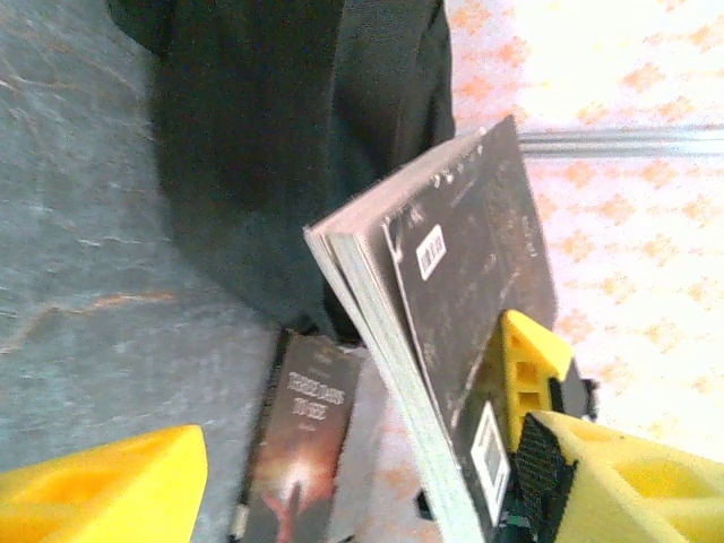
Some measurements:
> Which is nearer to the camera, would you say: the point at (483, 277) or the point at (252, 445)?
The point at (483, 277)
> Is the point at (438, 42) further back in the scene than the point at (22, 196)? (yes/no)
Yes
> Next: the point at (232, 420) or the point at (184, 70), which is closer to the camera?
The point at (184, 70)
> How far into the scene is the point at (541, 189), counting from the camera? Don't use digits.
Thirty-two inches
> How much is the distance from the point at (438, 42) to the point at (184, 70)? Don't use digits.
Nine inches
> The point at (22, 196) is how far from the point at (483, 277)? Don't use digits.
Eight inches
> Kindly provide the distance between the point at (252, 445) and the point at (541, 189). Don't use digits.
Twenty-seven inches
